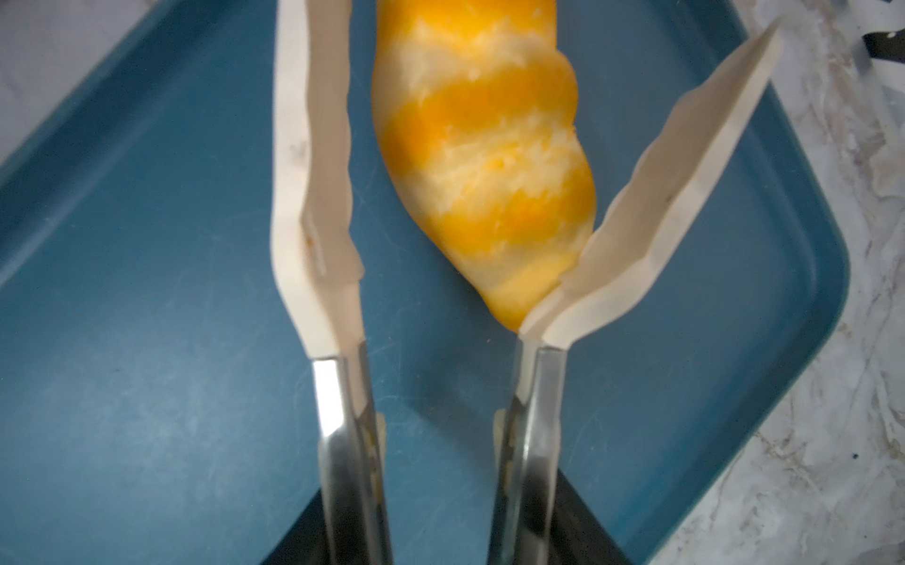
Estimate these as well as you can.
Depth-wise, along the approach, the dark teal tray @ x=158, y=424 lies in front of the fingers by 13 mm.
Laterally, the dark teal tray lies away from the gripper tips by 94 mm left.
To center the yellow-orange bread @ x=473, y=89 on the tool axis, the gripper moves 8 mm right and 92 mm up.
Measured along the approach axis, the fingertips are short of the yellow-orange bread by 26 mm.
